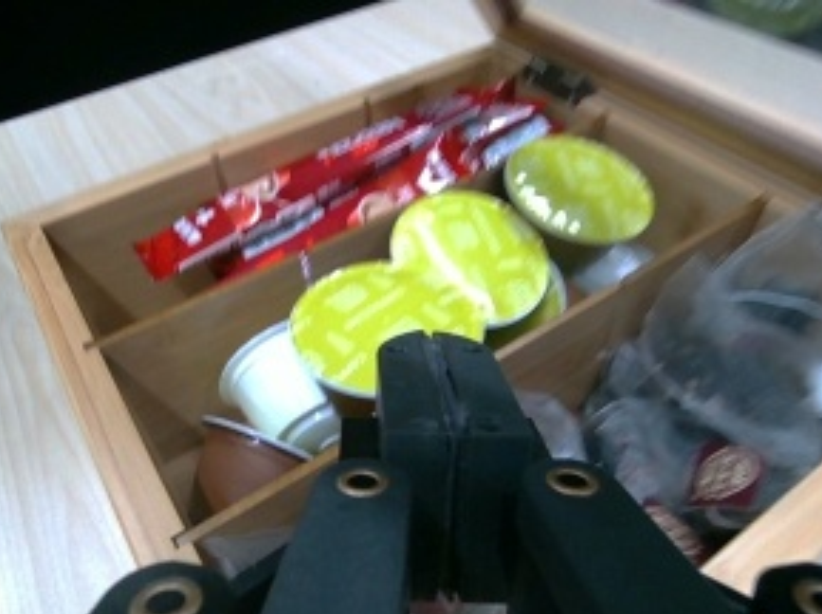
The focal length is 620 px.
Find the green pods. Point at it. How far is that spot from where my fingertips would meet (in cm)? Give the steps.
Where the fingertips would meet: pixel (423, 376), depth ≈ 11.2 cm
Green pods: pixel (442, 257), depth ≈ 19.9 cm
Ahead = object depth − fingertip depth = 19.9 − 11.2 = 8.7 cm
Right of the fingertips ≈ 1.3 cm
Down from the fingertips ≈ -3.3 cm
Distance = √(ahead² + right² + down²) = √(8.7² + 1.3² + (-3.3)²) = 9.4 cm
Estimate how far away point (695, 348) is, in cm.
17.2
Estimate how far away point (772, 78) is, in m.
0.412
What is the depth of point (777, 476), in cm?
15.1
